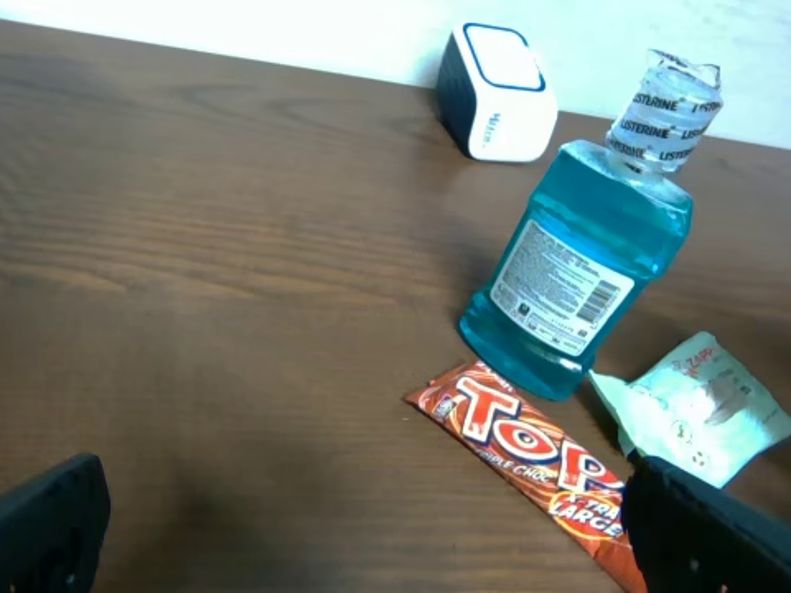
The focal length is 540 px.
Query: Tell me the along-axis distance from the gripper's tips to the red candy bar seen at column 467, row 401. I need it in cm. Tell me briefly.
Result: Still 15.1 cm.
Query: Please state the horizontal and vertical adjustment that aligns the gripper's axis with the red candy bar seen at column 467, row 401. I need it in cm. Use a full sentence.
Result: The gripper should go 5.4 cm to the right and 9.5 cm down.
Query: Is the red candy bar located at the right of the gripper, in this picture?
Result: Yes.
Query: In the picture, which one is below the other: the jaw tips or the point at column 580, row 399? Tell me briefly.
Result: In the picture, the jaw tips are below the point at column 580, row 399.
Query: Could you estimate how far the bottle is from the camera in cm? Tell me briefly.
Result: The depth is 24.1 cm.
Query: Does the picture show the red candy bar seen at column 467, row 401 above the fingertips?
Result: Yes.
